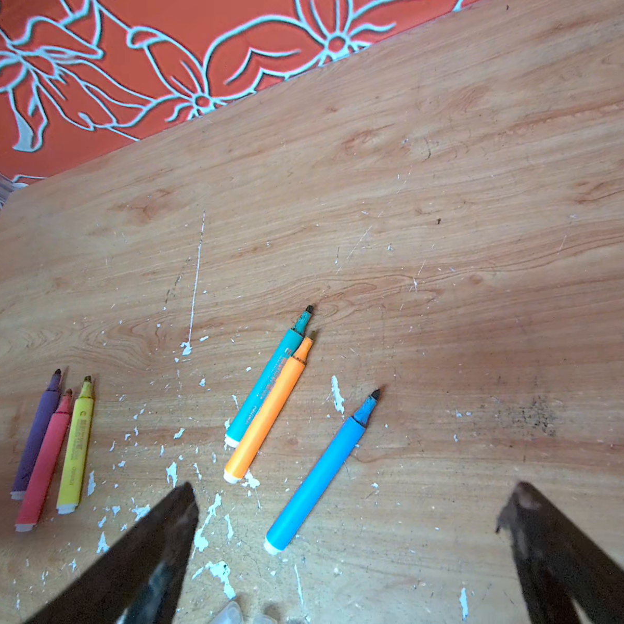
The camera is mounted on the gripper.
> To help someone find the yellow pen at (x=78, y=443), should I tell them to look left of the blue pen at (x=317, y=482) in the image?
Yes
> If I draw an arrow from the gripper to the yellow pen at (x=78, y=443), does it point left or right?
Left
